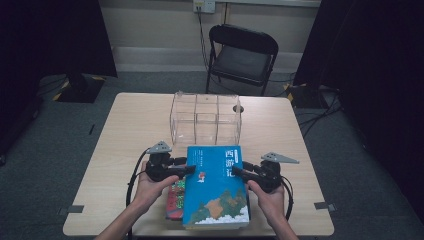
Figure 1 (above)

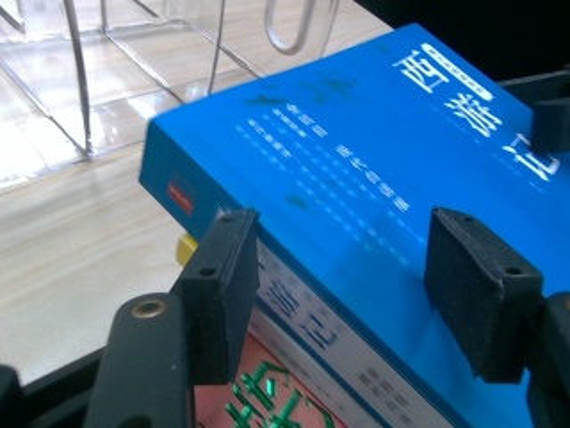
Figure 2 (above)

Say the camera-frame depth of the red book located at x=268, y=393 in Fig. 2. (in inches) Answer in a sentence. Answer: The camera is separated from the red book located at x=268, y=393 in Fig. 2 by 5 inches.
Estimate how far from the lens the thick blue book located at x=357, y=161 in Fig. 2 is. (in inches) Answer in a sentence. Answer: The camera sees the thick blue book located at x=357, y=161 in Fig. 2 at a depth of 5 inches.
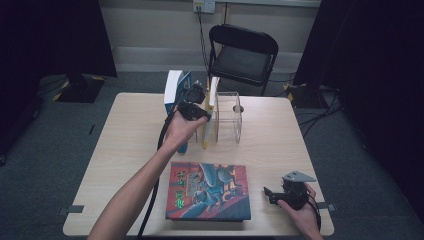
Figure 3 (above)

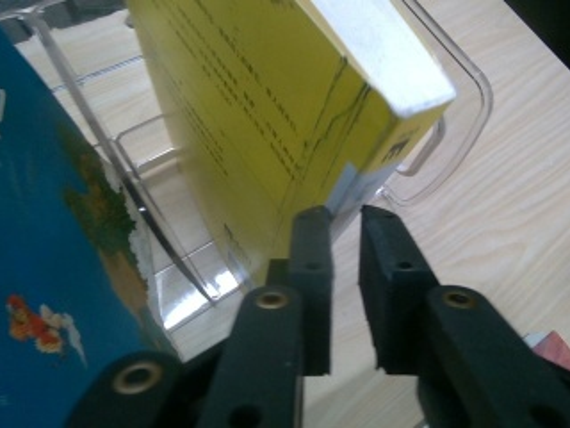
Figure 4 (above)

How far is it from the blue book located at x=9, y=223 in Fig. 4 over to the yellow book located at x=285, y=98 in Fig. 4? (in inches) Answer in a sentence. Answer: The distance separating the blue book located at x=9, y=223 in Fig. 4 and the yellow book located at x=285, y=98 in Fig. 4 is roughly 4 inches.
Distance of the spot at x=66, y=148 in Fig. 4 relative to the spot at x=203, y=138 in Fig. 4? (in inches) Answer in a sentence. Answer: The distance of the spot at x=203, y=138 in Fig. 4 from the spot at x=66, y=148 in Fig. 4 is about 3 inches.
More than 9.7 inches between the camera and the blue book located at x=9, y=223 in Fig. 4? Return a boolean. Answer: False
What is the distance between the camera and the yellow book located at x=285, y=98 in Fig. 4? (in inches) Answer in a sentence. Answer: The camera is separated from the yellow book located at x=285, y=98 in Fig. 4 by 4 inches.
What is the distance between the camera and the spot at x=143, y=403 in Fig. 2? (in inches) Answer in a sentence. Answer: The depth of the spot at x=143, y=403 in Fig. 2 is 2 inches.
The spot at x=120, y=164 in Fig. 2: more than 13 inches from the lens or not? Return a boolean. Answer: False
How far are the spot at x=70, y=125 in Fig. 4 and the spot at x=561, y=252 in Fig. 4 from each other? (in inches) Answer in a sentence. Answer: The distance separating the spot at x=70, y=125 in Fig. 4 and the spot at x=561, y=252 in Fig. 4 is roughly 15 inches.
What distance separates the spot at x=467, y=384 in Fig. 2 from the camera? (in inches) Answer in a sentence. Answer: The spot at x=467, y=384 in Fig. 2 lies at roughly 3 inches from the camera.
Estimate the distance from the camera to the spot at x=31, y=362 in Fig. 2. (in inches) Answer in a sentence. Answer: The spot at x=31, y=362 in Fig. 2 appears at a camera distance of 6 inches.
